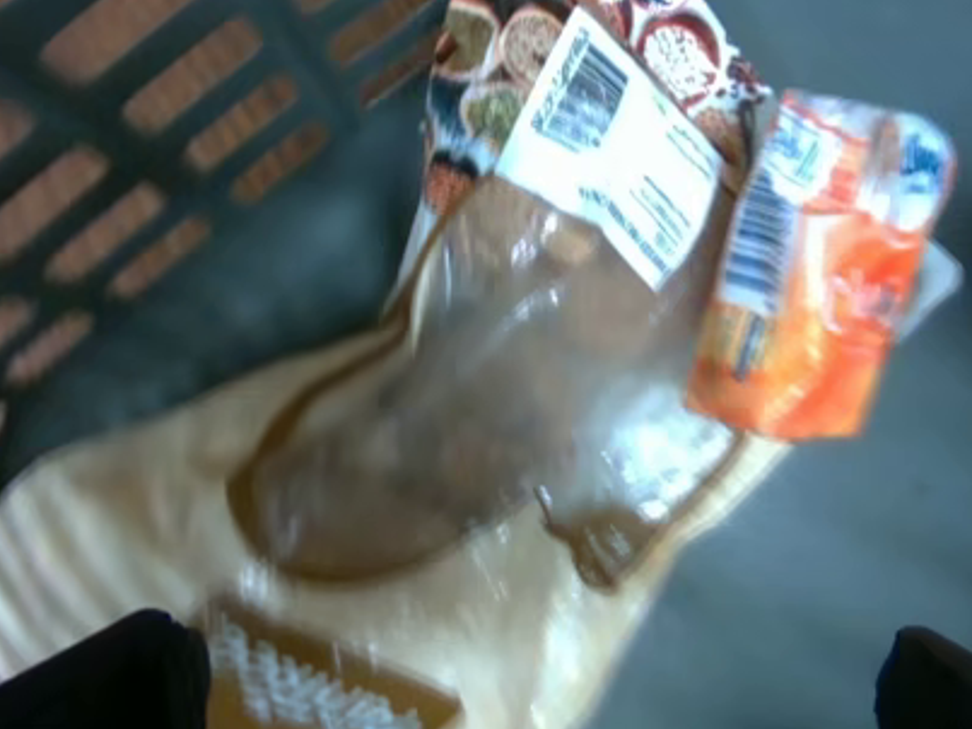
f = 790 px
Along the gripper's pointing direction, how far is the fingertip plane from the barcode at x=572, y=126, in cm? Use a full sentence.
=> Along the tool axis, the barcode at x=572, y=126 sits beyond the tool tip by 9.0 centimeters.
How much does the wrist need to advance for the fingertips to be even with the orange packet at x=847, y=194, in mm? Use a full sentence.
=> Projected onto the approach axis, the distance from the fingertips to the orange packet at x=847, y=194 comes to 89 millimeters.
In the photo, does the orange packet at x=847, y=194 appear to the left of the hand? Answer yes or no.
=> No.
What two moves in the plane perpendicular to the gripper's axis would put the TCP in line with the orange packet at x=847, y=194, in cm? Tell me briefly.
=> It's 6.4 centimeters right and 3.6 centimeters up.
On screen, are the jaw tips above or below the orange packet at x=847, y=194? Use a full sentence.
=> In the image, the jaw tips are below the orange packet at x=847, y=194.
